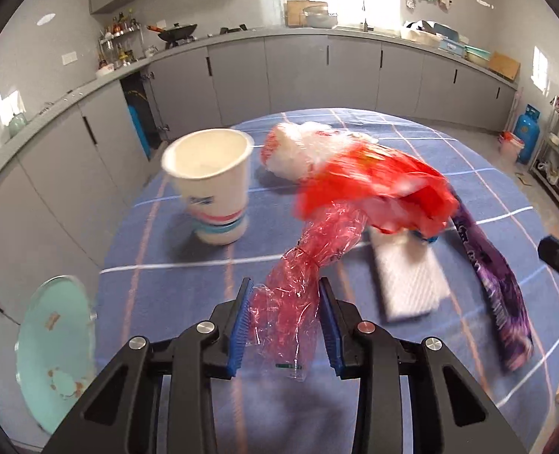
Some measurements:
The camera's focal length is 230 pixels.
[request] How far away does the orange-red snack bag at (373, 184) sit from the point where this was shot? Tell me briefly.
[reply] 111 mm.
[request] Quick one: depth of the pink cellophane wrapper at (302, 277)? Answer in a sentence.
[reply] The camera is 114 mm from the pink cellophane wrapper at (302, 277).
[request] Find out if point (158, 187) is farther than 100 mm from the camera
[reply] yes
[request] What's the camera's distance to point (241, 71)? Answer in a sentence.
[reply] That's 1308 mm.
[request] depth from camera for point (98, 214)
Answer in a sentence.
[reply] Point (98, 214) sits about 782 mm away.
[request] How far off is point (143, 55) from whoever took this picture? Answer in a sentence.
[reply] It's about 1372 mm away.
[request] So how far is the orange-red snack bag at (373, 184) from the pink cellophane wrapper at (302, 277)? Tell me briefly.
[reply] Looks like 60 mm.
